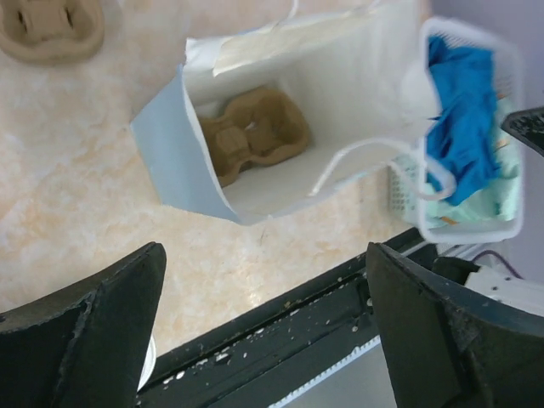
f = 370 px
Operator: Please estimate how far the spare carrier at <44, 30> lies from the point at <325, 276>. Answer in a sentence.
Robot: The spare carrier at <44, 30> and the point at <325, 276> sit about 0.501 meters from each other.
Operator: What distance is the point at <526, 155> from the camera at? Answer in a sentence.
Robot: The point at <526, 155> appears at a camera distance of 0.719 meters.
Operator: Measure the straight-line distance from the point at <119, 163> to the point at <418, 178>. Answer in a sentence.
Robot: The straight-line distance between the point at <119, 163> and the point at <418, 178> is 0.444 meters.
